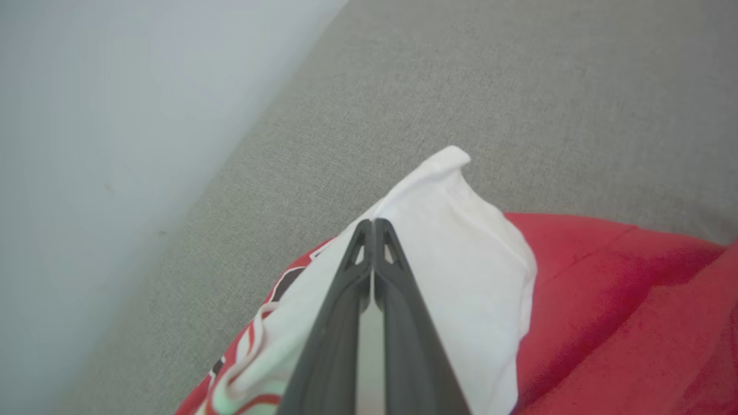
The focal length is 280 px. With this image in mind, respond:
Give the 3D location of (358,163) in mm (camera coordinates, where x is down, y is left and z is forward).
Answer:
(-48, 9, 234)

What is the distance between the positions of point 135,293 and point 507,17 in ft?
1.436

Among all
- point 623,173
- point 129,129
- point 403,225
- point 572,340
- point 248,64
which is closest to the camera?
point 403,225

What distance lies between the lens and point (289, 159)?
0.849 ft

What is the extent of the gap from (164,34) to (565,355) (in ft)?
1.550

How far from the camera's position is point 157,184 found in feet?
1.217

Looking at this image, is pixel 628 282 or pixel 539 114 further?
pixel 539 114

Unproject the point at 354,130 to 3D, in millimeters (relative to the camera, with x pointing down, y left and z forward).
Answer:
(-81, 13, 250)

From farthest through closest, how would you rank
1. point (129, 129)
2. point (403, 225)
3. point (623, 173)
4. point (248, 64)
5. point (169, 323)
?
point (248, 64) > point (129, 129) > point (169, 323) > point (623, 173) > point (403, 225)

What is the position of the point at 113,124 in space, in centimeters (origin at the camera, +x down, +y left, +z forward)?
(-11.0, 28.9, 30.5)

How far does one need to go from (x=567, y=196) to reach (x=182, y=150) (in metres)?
0.445

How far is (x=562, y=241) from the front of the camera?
0.531ft

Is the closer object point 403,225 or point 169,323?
point 403,225

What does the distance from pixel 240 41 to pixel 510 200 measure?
41.4 cm

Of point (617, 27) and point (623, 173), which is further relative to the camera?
point (617, 27)

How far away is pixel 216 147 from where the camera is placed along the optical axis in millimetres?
420

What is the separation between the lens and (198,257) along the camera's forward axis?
244 millimetres

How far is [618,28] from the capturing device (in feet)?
0.764

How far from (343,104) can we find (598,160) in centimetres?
21.3

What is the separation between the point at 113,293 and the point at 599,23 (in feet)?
2.113

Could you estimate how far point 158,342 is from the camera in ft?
0.724

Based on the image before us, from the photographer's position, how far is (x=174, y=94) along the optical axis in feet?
1.131

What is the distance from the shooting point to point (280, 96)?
303 millimetres
